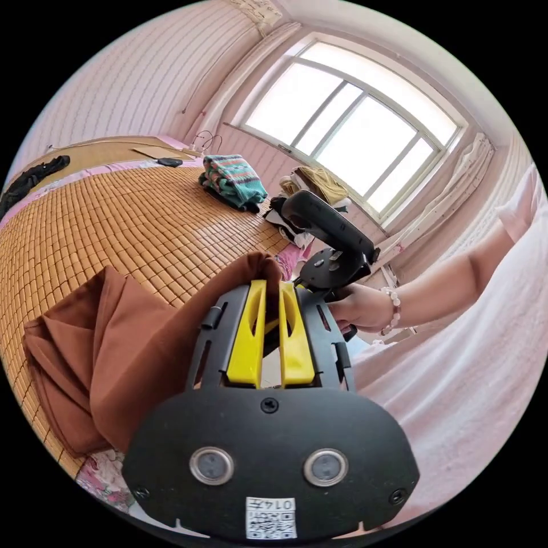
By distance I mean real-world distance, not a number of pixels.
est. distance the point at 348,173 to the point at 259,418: 191 cm
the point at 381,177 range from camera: 125 cm
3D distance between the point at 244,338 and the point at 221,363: 2 cm
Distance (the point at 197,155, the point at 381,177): 175 cm
